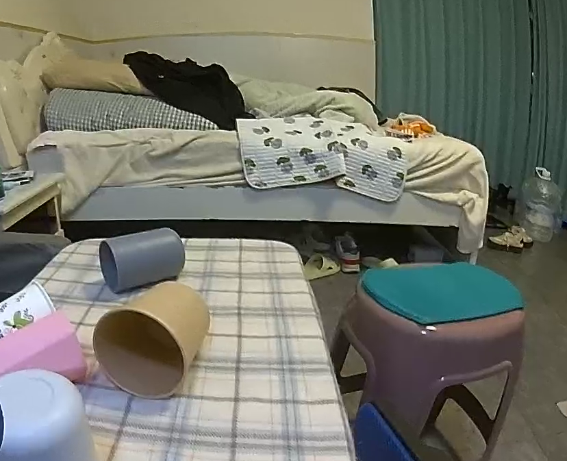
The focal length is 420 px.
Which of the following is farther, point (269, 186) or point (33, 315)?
point (269, 186)

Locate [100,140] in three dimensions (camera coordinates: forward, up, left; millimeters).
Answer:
(1552, 377, 712)

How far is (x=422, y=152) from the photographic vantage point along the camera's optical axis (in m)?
1.66

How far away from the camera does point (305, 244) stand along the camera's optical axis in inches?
74.31

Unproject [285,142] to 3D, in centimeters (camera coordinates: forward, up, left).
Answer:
(160.7, 33.7, -1.5)

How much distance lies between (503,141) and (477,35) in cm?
89.8

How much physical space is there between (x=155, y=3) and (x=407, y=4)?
6.177 ft

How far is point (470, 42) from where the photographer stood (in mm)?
2986

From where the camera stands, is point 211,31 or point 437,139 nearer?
point 437,139

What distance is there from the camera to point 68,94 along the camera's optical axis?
1685 mm

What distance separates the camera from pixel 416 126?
1.84 m

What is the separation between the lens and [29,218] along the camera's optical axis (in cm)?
129.9

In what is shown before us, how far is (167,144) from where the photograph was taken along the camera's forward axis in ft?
5.13

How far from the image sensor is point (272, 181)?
1.60 m

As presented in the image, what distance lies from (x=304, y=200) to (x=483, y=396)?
98.4 cm

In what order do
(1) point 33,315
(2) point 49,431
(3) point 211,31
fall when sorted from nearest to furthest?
(2) point 49,431, (1) point 33,315, (3) point 211,31

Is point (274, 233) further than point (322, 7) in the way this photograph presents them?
No

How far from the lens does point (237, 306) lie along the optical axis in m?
0.50

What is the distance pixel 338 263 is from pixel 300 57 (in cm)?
172.2

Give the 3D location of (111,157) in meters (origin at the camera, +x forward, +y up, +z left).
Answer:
(1.535, 0.298, 0.656)

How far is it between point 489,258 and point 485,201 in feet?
1.91

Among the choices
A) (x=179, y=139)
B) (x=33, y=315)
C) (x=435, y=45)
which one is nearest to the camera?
(x=33, y=315)

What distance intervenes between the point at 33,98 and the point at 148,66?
553 mm
